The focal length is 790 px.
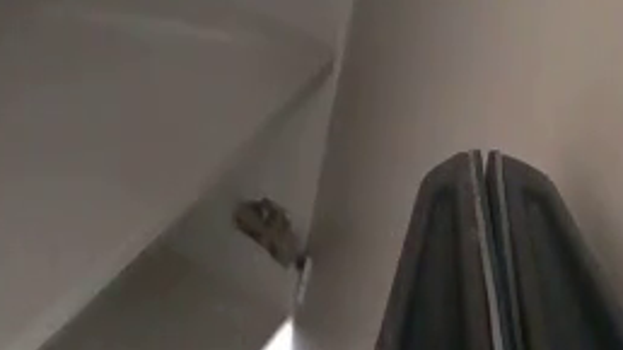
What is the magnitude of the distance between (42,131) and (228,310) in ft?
0.955

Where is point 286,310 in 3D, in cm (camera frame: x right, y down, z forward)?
(-2.0, 11.5, 67.8)

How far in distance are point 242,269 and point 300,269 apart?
2.82 inches

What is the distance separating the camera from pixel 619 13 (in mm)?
132

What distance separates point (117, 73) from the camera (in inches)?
18.89

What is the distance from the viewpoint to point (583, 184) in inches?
5.33

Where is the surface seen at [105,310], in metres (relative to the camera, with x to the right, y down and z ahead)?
(-0.166, 0.111, 0.667)

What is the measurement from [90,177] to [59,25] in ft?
0.431

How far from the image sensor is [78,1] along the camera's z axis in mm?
524

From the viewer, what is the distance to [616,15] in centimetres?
13.3

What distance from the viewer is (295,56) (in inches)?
20.32

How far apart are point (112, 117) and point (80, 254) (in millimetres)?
98

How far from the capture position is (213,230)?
661 millimetres

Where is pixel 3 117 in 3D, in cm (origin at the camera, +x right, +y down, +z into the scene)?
(-15.9, -3.0, 44.1)

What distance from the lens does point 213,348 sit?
658 millimetres

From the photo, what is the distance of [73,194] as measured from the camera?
40.8 cm
